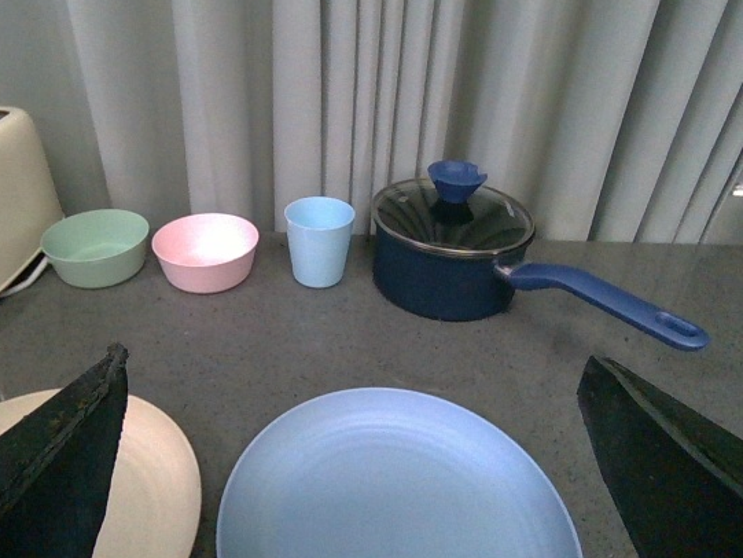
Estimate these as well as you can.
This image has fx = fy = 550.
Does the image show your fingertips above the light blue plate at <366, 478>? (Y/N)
Y
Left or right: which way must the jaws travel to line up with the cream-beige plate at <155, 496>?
left
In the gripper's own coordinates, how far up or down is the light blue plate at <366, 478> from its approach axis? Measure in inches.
down 10.7 in
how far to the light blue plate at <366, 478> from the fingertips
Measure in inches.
roughly 12.9 in
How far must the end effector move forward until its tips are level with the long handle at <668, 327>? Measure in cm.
roughly 25.0 cm
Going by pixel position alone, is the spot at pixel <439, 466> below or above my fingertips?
below
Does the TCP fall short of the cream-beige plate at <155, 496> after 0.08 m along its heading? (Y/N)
Y
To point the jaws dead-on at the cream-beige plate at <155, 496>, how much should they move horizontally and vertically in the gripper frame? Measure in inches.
left 4.3 in, down 10.3 in
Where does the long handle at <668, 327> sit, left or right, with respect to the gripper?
right
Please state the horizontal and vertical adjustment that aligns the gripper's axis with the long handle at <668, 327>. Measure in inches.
right 10.5 in, down 7.4 in
